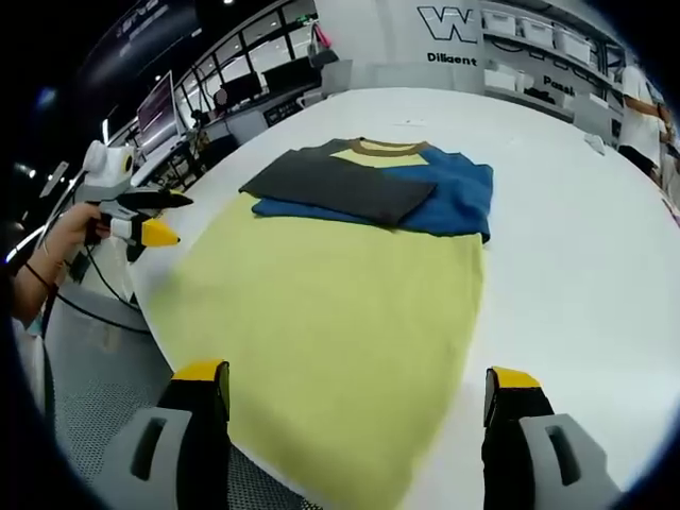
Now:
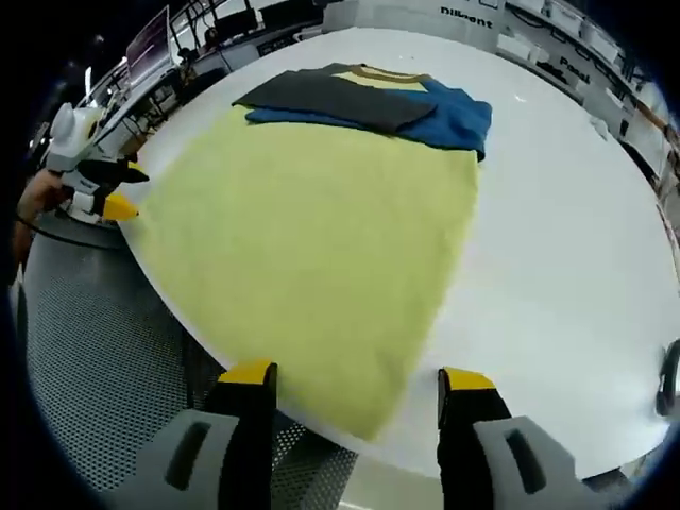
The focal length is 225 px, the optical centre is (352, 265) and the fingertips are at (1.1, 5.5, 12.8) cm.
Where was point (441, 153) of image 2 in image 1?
[445, 241]
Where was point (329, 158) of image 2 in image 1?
[334, 262]
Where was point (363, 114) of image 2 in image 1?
[365, 206]
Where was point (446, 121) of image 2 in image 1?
[448, 199]
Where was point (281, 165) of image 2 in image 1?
[288, 269]
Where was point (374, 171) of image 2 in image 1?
[378, 275]
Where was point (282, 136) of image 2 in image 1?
[287, 233]
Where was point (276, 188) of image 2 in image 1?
[285, 296]
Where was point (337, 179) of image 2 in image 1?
[342, 286]
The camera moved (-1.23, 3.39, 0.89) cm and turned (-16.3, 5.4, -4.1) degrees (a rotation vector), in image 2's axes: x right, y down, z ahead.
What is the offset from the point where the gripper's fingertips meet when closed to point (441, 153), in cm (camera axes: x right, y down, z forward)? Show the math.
Match in image 1: (445, 241)
Lens distortion: too large to triangulate
Depth by eye ≈ 17.6 cm
Right of the camera ≈ 8.2 cm
Down from the camera ≈ -10.3 cm
From the fingertips = (right, down, depth) - fingertips = (8.2, -10.3, 17.6) - (1.1, 5.5, 12.8) = (7.1, -15.8, 4.8) cm
Between the fingers? no
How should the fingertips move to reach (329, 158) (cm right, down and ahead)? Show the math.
Match in image 1: (334, 262)
Lens distortion: too large to triangulate
Depth by eye ≈ 18.1 cm
Right of the camera ≈ -2.0 cm
Down from the camera ≈ -9.4 cm
From the fingertips = (right, down, depth) - fingertips = (-2.0, -9.4, 18.1) - (1.1, 5.5, 12.8) = (-3.1, -14.9, 5.3) cm
Between the fingers? no
